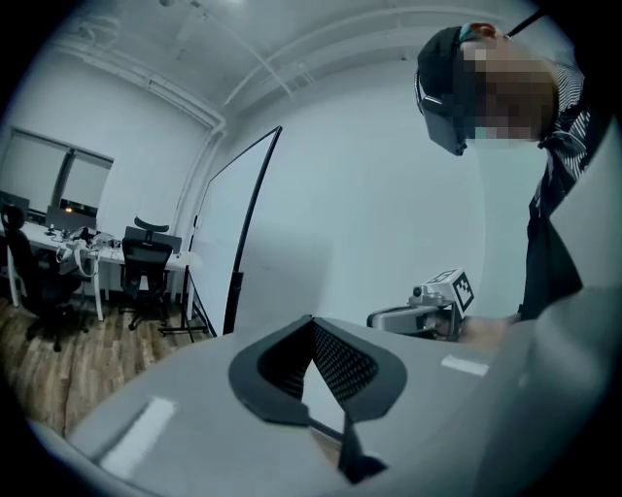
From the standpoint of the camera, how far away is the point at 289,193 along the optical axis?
3.741 ft

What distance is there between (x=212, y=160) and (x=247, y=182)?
7.489 ft

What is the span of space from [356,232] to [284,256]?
534 millimetres

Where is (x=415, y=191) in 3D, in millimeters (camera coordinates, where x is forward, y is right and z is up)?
(673, 569, 307)

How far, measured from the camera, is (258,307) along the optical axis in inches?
43.85

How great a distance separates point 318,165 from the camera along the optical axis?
1.041m

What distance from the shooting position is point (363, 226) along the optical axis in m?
0.797

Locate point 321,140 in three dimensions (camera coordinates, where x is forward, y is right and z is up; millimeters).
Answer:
(1078, 86, 914)

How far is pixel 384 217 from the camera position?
0.745 meters

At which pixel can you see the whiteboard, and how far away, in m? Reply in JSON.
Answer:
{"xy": [229, 238], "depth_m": 0.534}

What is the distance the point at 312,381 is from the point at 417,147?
5.385 ft

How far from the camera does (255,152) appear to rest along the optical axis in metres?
0.572

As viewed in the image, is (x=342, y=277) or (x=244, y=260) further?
(x=244, y=260)

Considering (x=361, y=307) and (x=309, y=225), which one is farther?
(x=309, y=225)

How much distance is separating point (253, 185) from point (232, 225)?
0.178m

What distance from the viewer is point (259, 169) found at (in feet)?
1.588

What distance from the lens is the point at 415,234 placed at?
2.137 feet

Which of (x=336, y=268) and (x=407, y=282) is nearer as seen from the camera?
(x=407, y=282)
